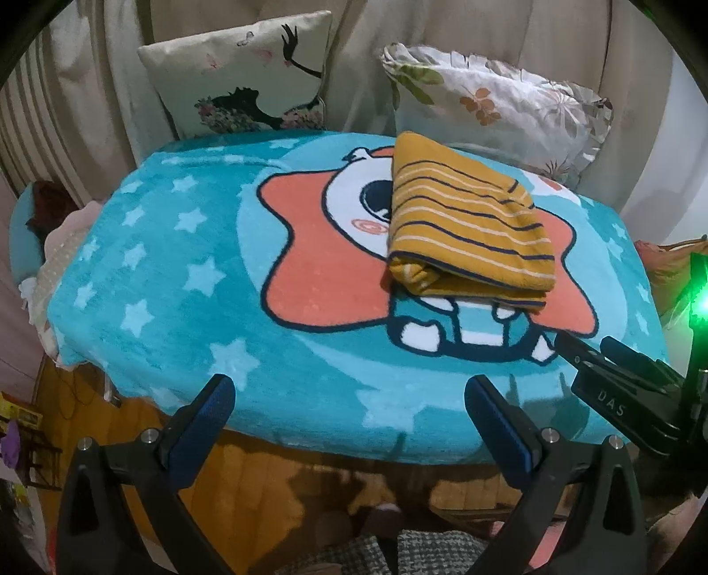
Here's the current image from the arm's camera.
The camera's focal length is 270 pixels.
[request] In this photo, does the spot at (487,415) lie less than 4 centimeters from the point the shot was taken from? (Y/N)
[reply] N
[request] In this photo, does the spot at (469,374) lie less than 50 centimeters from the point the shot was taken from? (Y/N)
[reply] Y
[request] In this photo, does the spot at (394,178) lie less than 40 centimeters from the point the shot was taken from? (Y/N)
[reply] Y
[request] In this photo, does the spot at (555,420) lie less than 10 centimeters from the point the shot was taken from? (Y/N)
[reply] N
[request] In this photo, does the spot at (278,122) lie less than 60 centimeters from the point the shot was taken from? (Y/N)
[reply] Y
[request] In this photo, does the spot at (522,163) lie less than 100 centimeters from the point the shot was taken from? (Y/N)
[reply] Y
